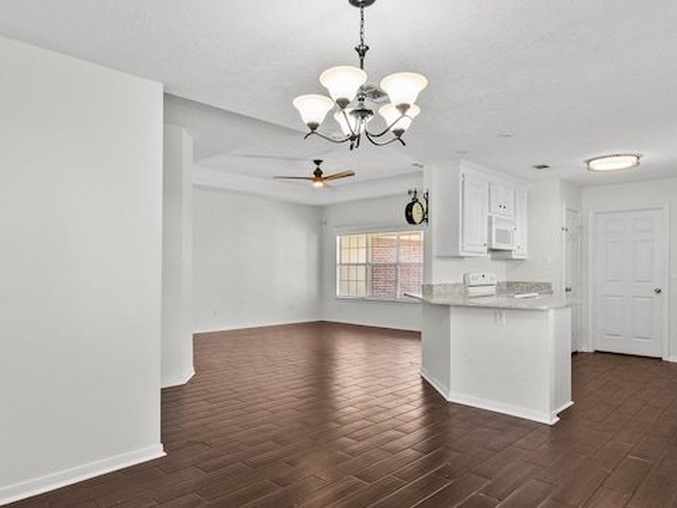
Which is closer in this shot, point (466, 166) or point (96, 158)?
point (96, 158)

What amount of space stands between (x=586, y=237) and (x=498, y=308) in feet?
13.0

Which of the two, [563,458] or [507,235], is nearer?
[563,458]

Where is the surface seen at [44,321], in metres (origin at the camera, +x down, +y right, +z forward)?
(0.39, -1.68, 2.50)

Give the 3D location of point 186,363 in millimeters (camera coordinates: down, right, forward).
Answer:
(1210, -1680, 4916)

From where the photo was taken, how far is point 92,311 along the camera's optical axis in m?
2.69

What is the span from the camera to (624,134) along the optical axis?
4.48 metres

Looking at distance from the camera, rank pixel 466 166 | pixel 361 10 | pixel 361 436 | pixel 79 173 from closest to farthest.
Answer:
pixel 361 10
pixel 79 173
pixel 361 436
pixel 466 166

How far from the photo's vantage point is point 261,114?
147 inches

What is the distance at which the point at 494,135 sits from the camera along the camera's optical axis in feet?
14.7

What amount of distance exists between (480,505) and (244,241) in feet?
23.3

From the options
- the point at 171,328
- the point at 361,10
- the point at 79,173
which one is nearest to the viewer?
the point at 361,10

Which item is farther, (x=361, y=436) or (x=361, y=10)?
(x=361, y=436)

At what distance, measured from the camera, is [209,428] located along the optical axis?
346 cm

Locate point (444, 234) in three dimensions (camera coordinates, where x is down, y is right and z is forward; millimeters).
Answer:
(-219, 1203, 5467)

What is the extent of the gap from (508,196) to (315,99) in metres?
4.65

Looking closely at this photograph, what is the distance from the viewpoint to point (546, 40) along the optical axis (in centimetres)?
263

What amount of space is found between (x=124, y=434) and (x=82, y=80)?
86.3 inches

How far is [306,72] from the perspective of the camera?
9.70 ft

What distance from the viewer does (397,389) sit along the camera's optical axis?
4.71 metres

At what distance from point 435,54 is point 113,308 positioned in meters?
2.47

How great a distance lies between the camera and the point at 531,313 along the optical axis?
3.98 meters

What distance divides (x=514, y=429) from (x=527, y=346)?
0.71 meters
